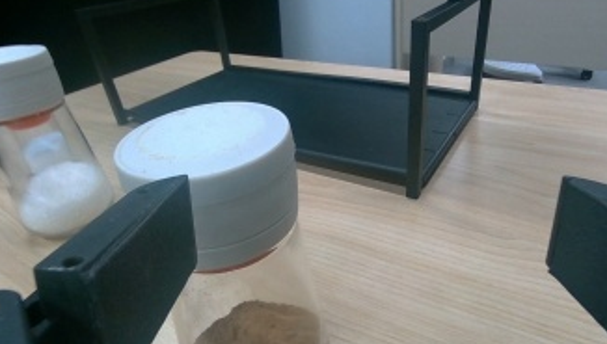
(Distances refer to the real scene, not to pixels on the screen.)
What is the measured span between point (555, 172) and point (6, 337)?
17.26 inches

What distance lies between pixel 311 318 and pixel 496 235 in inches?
8.00

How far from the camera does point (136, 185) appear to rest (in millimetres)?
100

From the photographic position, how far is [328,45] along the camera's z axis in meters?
2.036

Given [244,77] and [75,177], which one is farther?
[244,77]

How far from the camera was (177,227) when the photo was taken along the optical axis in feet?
0.285

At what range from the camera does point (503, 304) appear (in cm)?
25.5

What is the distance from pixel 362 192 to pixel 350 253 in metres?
0.087

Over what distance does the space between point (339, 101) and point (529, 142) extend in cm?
24.5

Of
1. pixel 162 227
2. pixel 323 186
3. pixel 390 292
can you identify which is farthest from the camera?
pixel 323 186

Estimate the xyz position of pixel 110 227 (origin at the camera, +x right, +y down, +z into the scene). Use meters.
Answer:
(-0.032, 0.009, 0.071)

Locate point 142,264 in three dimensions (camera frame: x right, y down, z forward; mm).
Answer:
(-28, 16, 73)

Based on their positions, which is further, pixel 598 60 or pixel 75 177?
pixel 598 60

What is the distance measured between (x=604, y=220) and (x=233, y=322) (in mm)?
123

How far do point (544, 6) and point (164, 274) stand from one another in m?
1.758

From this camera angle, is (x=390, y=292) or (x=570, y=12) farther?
(x=570, y=12)

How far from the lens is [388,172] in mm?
385

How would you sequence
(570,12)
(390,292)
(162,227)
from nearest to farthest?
1. (162,227)
2. (390,292)
3. (570,12)

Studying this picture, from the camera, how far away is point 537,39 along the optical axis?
1502mm

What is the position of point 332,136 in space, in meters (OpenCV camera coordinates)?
(0.033, -0.040, 0.459)

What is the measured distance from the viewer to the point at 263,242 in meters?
0.132

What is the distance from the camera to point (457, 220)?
333 mm

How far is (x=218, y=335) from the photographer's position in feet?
0.510
